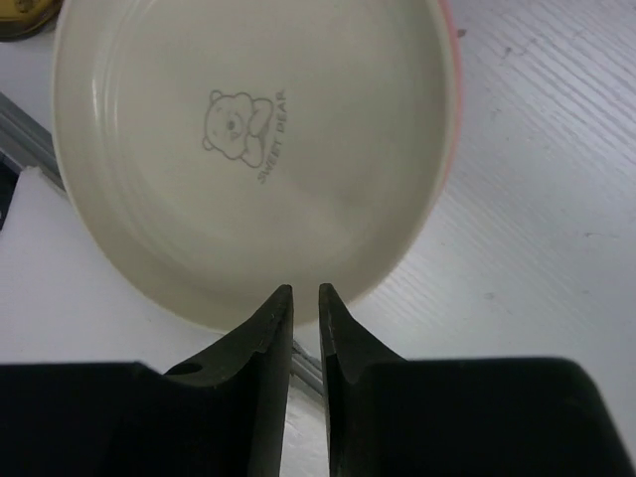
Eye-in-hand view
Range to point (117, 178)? Around 8.9 in.
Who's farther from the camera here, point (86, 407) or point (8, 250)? Point (8, 250) is further.
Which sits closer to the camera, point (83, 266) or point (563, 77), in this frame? Looks like point (563, 77).
